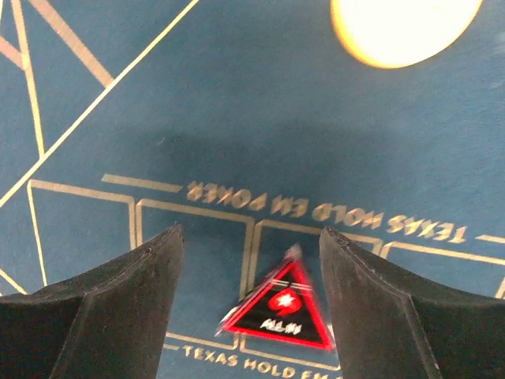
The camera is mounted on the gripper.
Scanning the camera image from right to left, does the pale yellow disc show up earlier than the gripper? yes
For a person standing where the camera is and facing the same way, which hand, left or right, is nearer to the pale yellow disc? right
